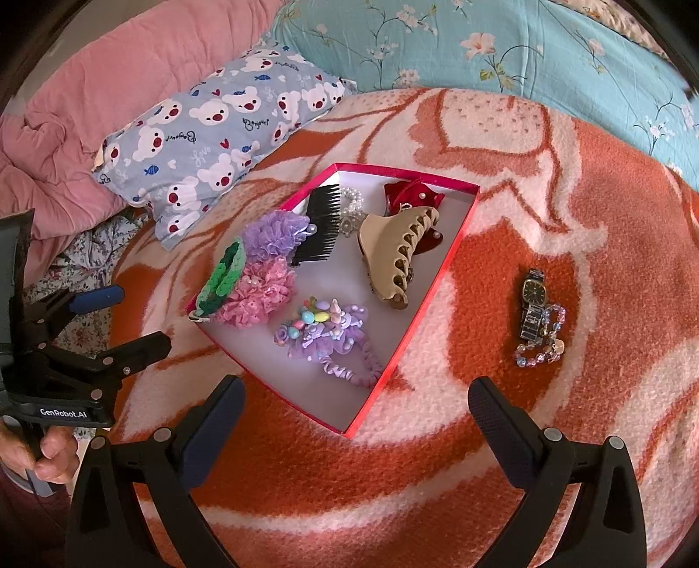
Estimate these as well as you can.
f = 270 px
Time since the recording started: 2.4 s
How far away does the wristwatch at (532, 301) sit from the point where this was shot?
Looks like 21.0 cm.
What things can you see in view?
Box of hair accessories, wristwatch, beaded bracelet, pillow, bedding, another gripper, a hand
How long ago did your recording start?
2.4 s
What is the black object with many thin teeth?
A hair comb
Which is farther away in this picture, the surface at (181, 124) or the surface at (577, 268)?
The surface at (181, 124) is further.
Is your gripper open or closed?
My gripper is open.
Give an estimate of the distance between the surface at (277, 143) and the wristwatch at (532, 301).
I'd say 54.4 cm.
